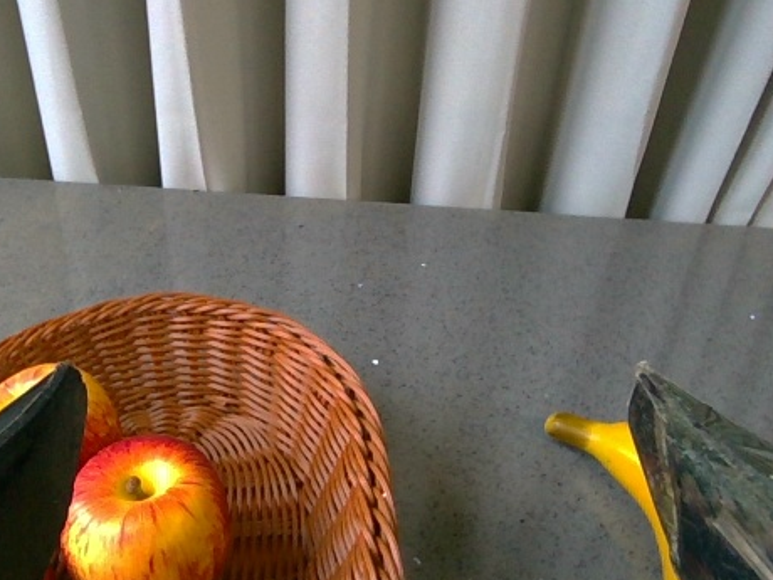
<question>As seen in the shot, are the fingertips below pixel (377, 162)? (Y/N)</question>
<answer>Y.</answer>
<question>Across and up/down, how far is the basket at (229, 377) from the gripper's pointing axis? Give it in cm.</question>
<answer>4.5 cm to the left, 20.2 cm down.</answer>
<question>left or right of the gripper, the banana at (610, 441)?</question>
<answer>Right.</answer>
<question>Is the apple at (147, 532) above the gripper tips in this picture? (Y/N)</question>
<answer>N.</answer>
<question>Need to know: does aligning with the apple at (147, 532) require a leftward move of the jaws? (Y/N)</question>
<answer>Y.</answer>
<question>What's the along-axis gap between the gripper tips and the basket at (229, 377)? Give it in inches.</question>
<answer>Around 9.3 in.</answer>
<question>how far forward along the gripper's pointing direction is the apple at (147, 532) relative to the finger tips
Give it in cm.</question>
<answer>Around 9.2 cm.</answer>
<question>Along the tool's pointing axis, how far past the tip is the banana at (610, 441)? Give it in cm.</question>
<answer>Around 19.6 cm.</answer>
